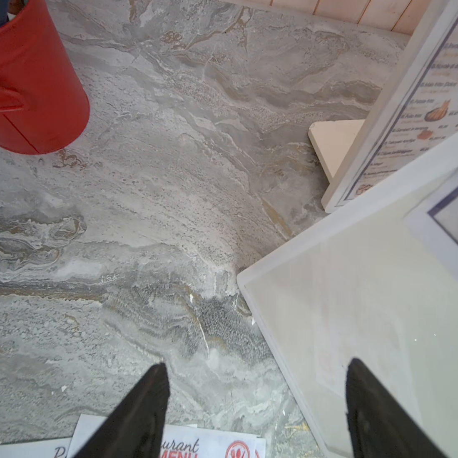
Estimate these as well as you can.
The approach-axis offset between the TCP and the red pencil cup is 14 centimeters.
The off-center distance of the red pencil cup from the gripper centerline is 17 centimeters left.
